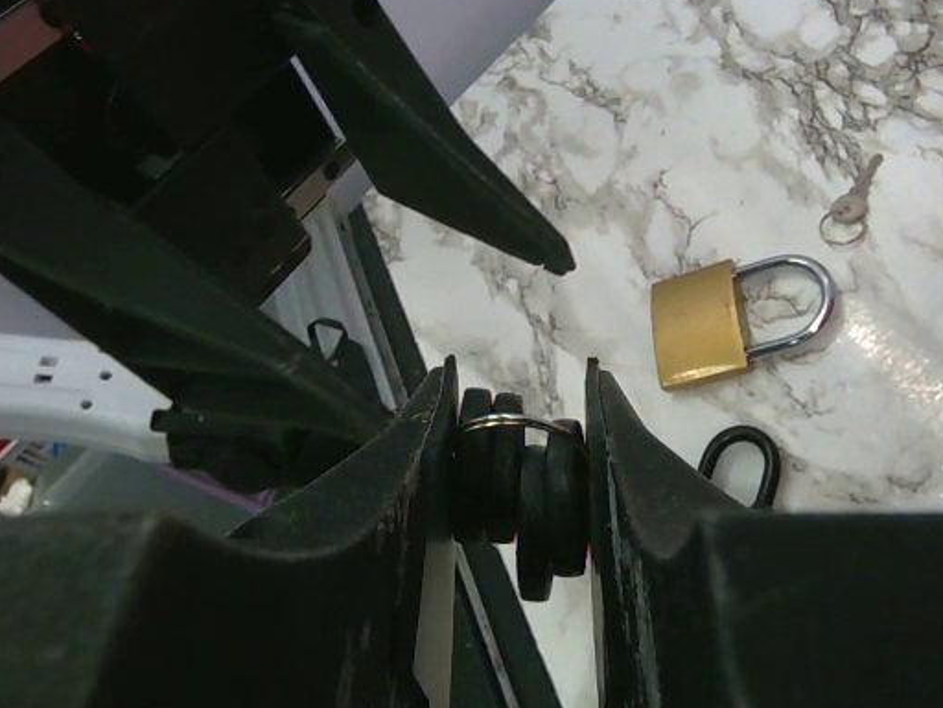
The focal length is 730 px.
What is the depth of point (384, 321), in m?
0.589
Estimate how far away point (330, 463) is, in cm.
48.6
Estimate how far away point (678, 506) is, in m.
0.079
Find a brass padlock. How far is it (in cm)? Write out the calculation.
Location: (698, 321)
Edge pixels: (654, 339), (834, 287)
Span in pixels = sqrt((834 - 654)^2 + (339 - 287)^2) = 187 px
True span ≈ 9.9 cm
Distance from the camera = focal length * true span / span in pixels = 730 * 9.9 / 187 = 38.6 cm
